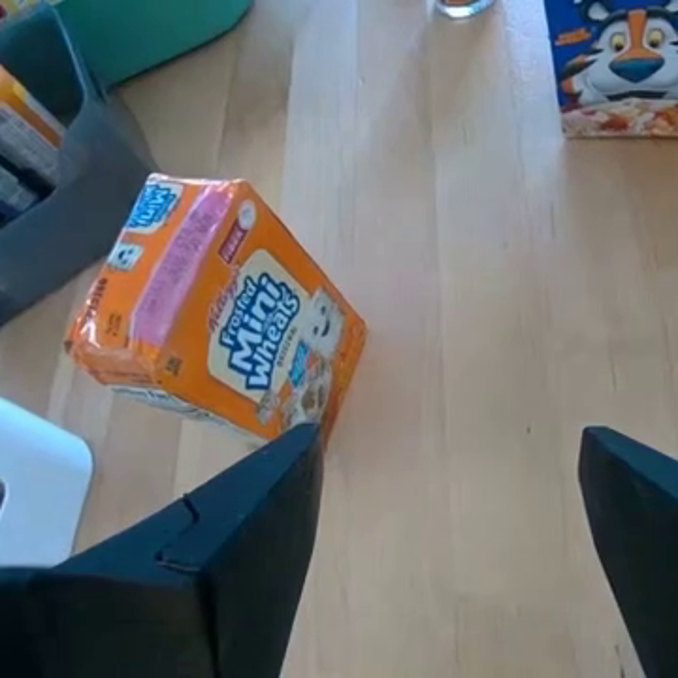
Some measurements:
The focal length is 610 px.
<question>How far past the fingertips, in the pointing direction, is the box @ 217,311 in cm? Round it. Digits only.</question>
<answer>10</answer>
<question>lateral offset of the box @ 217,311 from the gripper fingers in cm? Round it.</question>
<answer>7 to the left</answer>
